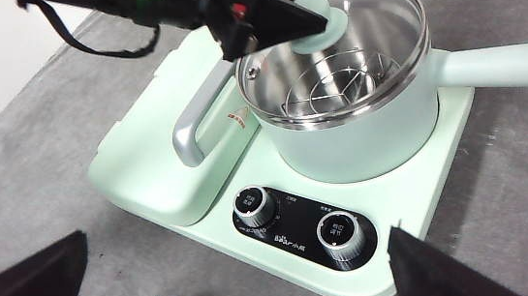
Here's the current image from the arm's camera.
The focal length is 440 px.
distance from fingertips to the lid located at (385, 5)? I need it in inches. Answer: about 11.8 in
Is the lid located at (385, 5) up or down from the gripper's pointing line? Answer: up
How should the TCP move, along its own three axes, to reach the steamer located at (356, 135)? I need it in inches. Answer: right: 3.5 in; down: 1.7 in; forward: 7.9 in
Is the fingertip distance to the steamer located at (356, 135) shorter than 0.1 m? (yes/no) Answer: no
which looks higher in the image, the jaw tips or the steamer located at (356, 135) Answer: the steamer located at (356, 135)
